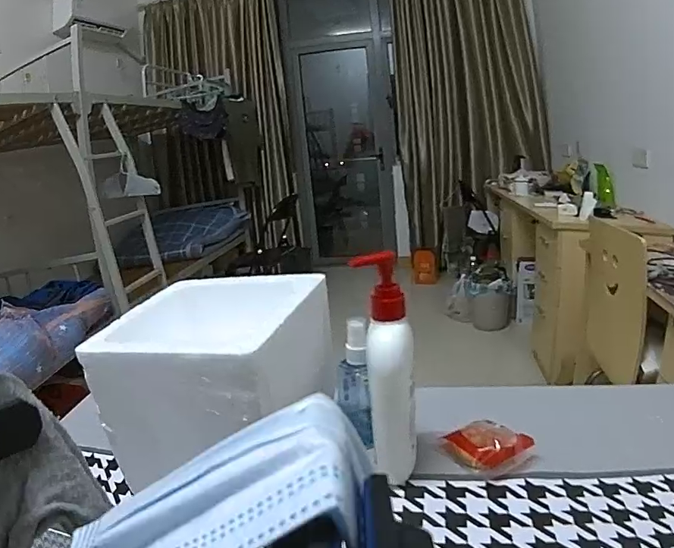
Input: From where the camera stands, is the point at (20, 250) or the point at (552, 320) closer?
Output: the point at (552, 320)
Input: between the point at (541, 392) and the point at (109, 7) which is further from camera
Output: the point at (109, 7)
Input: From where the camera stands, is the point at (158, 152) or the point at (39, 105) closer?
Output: the point at (39, 105)
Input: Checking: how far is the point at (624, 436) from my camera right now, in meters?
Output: around 0.39 m
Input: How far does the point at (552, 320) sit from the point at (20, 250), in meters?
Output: around 2.97 m
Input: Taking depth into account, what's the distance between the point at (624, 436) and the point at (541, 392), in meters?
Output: around 0.12 m
